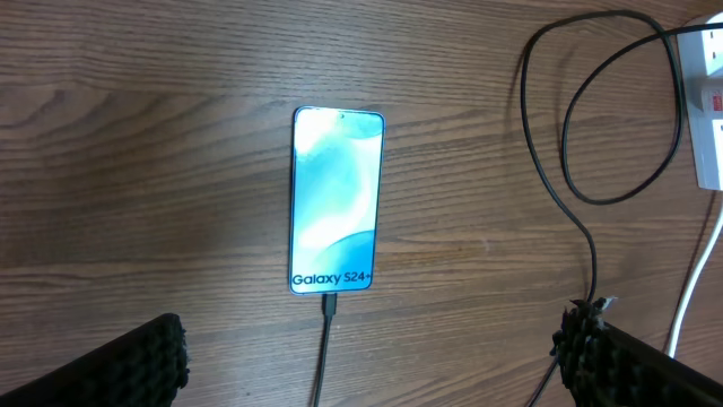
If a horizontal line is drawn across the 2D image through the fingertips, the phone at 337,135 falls above it.
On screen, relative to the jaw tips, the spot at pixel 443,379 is lower.
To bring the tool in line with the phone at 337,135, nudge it left.
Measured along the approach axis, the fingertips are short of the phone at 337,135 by 8.8 in.
